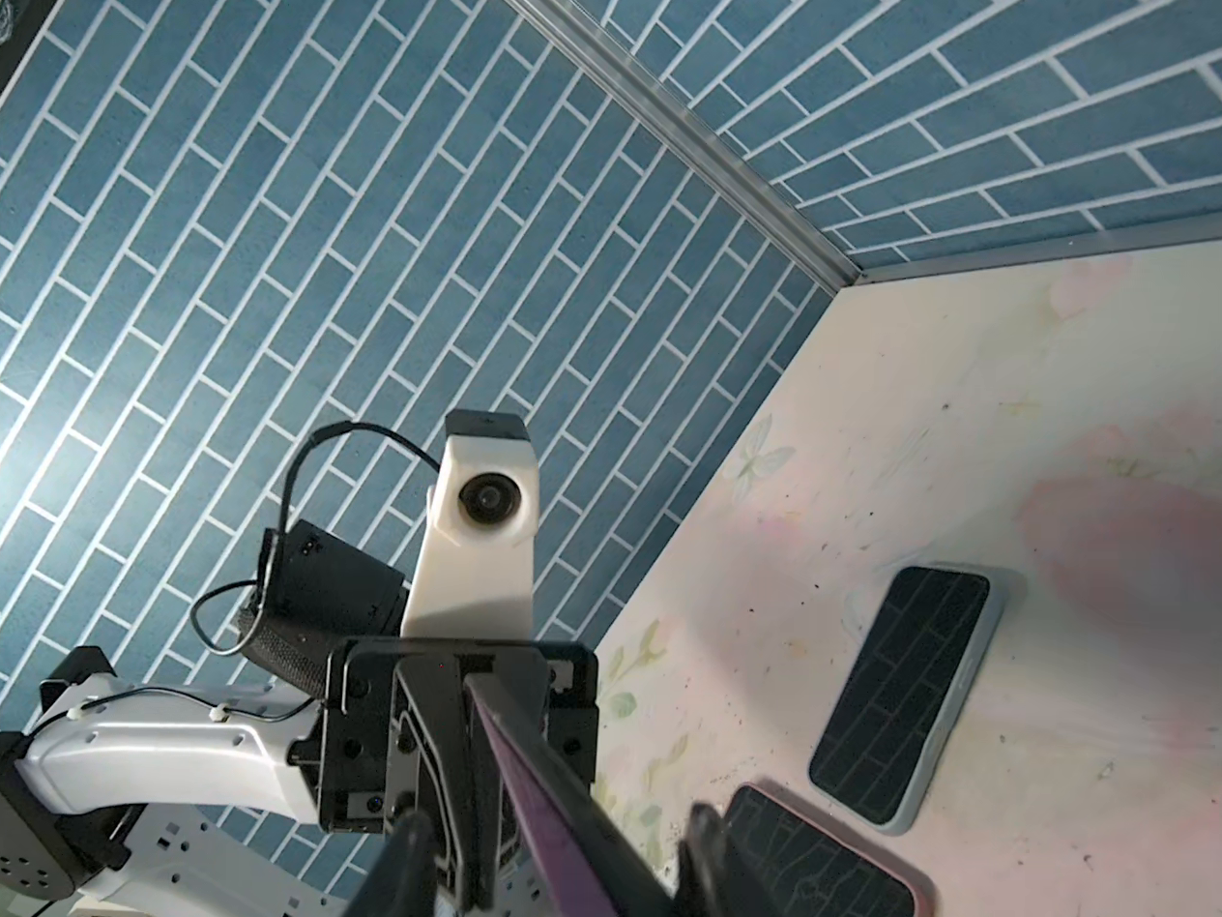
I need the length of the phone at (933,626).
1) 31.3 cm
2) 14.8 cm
2
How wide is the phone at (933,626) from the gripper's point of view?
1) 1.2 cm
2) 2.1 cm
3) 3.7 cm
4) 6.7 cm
4
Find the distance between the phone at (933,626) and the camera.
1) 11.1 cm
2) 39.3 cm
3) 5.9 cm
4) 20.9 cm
2
